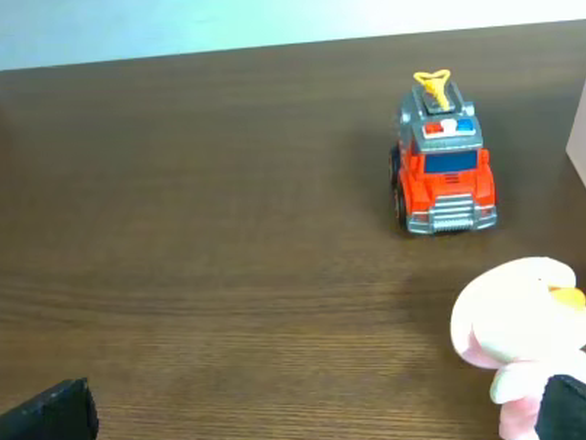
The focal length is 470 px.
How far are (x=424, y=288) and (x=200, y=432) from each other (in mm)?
150

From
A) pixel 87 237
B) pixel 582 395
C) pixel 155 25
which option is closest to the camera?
pixel 582 395

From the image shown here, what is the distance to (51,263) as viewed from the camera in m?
0.36

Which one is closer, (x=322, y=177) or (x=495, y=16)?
(x=322, y=177)

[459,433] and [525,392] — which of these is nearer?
[525,392]

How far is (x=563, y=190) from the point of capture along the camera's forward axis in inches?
12.80

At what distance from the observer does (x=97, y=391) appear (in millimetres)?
268

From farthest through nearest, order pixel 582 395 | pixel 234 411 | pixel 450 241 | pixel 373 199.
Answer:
pixel 373 199 → pixel 450 241 → pixel 234 411 → pixel 582 395

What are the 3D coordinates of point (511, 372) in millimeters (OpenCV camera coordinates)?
(96, 67, 199)

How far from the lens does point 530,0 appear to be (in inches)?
20.82

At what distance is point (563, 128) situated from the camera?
1.245 feet

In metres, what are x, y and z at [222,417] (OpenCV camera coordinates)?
(-0.036, 0.102, 0.243)

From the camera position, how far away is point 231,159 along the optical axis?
42.6cm

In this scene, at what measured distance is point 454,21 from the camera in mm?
558

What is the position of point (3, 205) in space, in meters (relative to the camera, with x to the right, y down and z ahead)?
(-0.254, -0.012, 0.428)

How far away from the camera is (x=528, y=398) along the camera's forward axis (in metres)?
0.19

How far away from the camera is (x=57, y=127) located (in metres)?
0.53

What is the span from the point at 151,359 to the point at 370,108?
302 mm

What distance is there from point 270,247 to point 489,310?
160 mm

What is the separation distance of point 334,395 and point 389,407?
29mm

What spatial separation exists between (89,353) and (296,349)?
128 mm

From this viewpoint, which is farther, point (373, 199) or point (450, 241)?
point (373, 199)

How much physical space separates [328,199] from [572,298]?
19.1 cm
